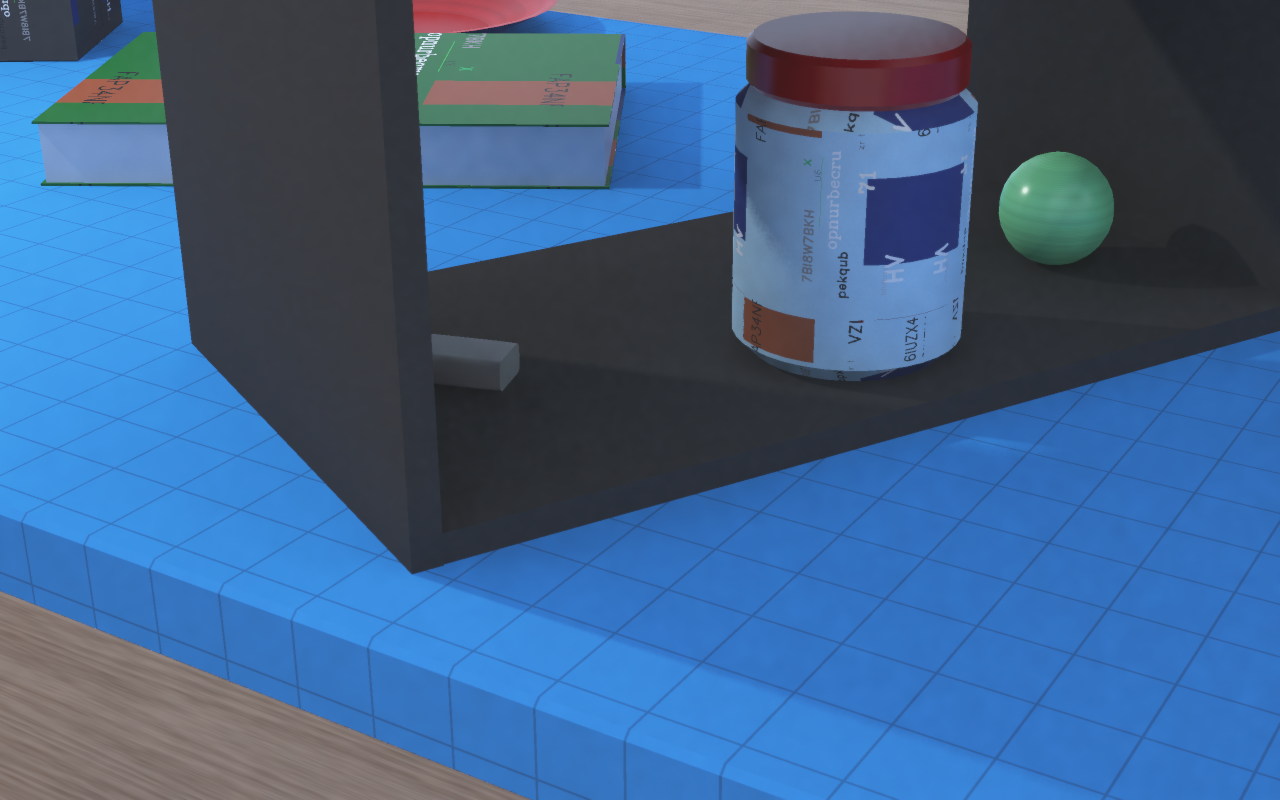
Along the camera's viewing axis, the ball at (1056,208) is 623 mm out.
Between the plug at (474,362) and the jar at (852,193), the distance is 123 mm.
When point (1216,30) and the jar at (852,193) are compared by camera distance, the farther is point (1216,30).
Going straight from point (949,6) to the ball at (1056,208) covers 4841 mm.
